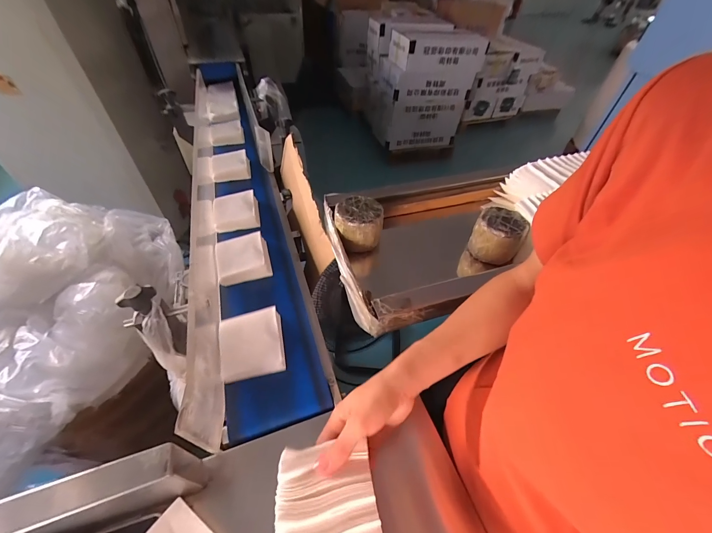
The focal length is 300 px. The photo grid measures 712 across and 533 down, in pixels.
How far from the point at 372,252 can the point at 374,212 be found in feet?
0.263

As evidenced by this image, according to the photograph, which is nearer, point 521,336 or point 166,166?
point 521,336

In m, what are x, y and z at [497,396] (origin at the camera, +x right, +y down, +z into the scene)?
(0.133, 0.122, 0.285)

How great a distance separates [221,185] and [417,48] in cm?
234.2

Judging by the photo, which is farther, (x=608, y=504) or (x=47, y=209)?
(x=47, y=209)

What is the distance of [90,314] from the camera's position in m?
0.649

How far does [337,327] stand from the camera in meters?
1.250

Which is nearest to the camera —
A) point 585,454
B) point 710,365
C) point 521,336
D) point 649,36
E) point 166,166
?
point 710,365

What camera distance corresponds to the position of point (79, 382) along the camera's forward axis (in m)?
0.610

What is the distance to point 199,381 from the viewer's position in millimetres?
376

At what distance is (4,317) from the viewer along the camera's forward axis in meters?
0.694

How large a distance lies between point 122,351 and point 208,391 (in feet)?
1.475

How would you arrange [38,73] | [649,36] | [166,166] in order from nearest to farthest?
[649,36] → [38,73] → [166,166]

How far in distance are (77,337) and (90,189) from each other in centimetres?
123.0

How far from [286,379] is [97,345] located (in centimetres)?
48.4

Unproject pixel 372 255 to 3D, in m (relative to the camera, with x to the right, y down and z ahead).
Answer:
(0.033, -0.022, 0.598)

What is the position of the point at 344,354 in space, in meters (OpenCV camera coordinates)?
(-0.048, 0.382, 1.310)

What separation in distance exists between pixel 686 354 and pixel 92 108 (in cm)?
174.3

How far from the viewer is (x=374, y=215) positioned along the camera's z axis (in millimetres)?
544

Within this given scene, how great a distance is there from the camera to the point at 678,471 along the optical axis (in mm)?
166

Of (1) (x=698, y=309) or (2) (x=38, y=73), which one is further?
(2) (x=38, y=73)

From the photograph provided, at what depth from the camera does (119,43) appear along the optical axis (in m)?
1.202

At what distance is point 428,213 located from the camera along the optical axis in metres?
0.696
